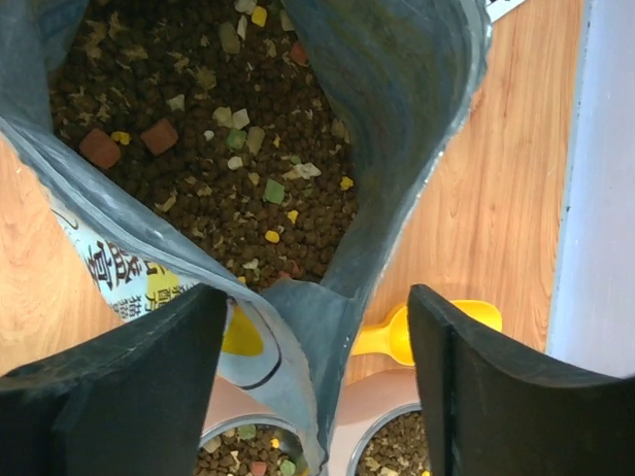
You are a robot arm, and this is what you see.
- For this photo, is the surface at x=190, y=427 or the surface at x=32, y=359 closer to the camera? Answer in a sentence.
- The nearer one is the surface at x=190, y=427.
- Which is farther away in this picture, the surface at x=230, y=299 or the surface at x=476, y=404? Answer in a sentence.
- That would be the surface at x=230, y=299.
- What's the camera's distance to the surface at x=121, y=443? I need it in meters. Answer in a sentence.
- The depth is 0.08 m.
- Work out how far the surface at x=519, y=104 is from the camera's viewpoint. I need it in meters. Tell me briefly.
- About 0.49 m.
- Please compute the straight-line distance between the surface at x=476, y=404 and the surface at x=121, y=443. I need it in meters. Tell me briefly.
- Straight line: 0.06 m.
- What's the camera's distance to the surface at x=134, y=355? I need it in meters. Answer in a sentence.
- The depth is 0.09 m.
